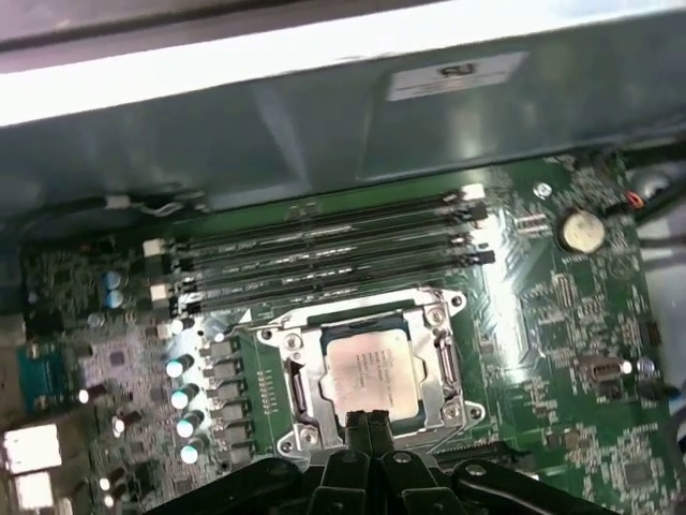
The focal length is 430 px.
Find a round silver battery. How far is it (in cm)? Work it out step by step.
Position in the image: (581, 227)
Edge pixels: (560, 226), (603, 237)
Span in the image = sqrt((603 - 560)^2 + (237 - 226)^2) = 44 px
Actual span ≈ 2.2 cm
Distance = focal length * actual span / span in the image = 430 * 2.2 / 44 = 21.5 cm
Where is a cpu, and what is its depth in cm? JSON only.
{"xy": [367, 370], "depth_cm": 20.1}
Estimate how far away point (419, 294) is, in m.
0.208
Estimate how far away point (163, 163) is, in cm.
13.3
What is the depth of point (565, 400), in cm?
21.0
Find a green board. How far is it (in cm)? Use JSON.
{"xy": [557, 323], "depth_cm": 21.1}
